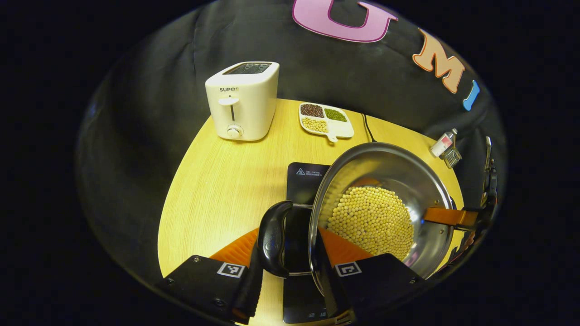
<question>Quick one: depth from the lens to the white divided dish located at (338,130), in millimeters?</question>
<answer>Along the camera's viewing axis, the white divided dish located at (338,130) is 352mm out.</answer>
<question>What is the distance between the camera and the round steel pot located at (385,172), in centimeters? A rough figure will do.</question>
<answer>The distance between the lens and the round steel pot located at (385,172) is 20cm.</answer>
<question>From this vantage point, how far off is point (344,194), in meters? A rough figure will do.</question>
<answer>In camera coordinates, point (344,194) has a depth of 0.20m.</answer>
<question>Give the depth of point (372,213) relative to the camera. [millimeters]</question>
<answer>Along the camera's viewing axis, point (372,213) is 183mm out.</answer>
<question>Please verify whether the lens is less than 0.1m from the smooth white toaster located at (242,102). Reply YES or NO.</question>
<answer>NO</answer>
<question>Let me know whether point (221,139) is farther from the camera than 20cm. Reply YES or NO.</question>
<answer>YES</answer>
